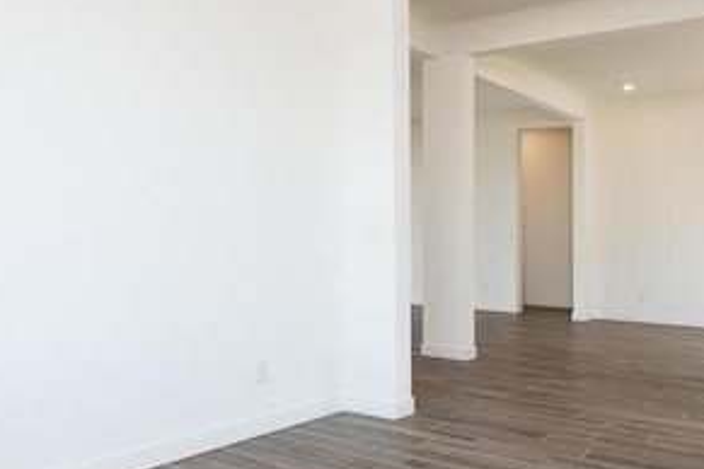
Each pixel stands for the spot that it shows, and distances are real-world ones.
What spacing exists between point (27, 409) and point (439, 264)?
3.55m

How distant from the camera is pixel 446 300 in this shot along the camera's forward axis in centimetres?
570

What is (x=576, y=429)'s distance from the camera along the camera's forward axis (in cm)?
357

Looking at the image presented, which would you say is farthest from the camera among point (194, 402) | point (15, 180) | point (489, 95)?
point (489, 95)

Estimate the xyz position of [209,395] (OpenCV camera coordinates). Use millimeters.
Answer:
(-669, 785, 3420)

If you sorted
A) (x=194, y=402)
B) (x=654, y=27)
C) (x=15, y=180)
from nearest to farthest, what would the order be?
(x=15, y=180) → (x=194, y=402) → (x=654, y=27)

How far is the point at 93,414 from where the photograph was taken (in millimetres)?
3001

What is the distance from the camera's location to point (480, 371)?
5.20 m

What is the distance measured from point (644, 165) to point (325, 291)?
5648mm

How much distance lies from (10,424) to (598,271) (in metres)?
7.06

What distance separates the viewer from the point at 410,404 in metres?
3.94

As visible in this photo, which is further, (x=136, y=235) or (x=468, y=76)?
(x=468, y=76)

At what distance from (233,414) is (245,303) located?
562 mm

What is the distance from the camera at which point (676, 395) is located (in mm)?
4250

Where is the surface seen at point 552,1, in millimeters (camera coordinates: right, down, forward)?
(1565, -1804, 5027)

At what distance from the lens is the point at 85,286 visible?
117 inches

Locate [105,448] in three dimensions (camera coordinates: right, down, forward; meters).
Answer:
(-1.02, 0.91, 3.04)

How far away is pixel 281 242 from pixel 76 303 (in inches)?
44.4

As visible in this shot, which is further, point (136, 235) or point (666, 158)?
point (666, 158)

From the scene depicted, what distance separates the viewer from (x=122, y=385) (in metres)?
3.09

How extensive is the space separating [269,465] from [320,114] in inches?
76.3

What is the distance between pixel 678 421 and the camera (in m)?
3.63

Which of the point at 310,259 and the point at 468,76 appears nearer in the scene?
the point at 310,259
